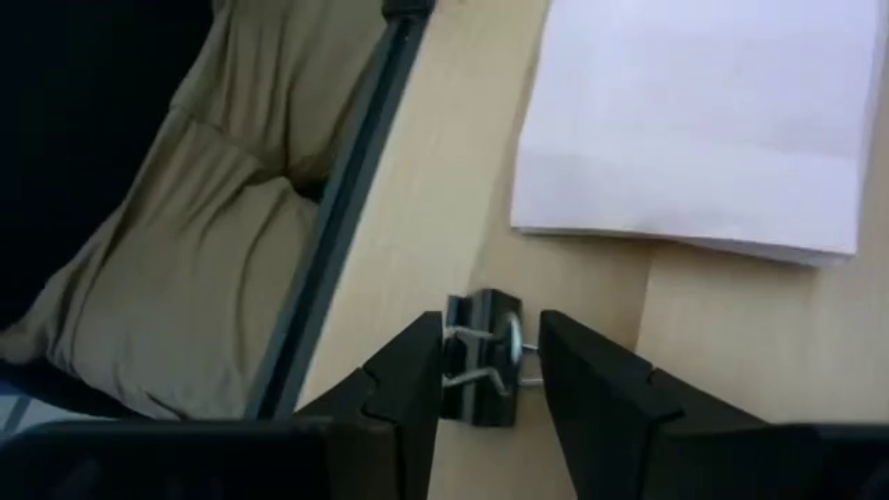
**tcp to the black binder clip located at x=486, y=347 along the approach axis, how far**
0.007 m

